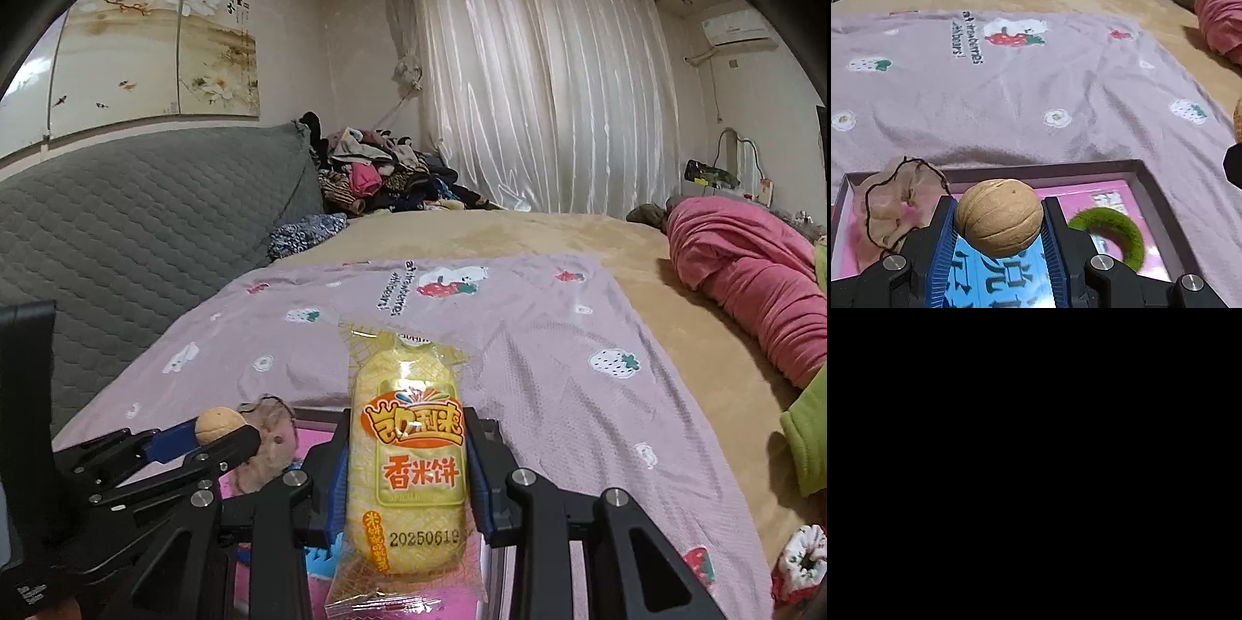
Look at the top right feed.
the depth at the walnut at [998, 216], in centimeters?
10.1 cm
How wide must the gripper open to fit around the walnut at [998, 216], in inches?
1.2 in
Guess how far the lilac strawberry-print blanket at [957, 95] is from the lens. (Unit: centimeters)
40.6 cm
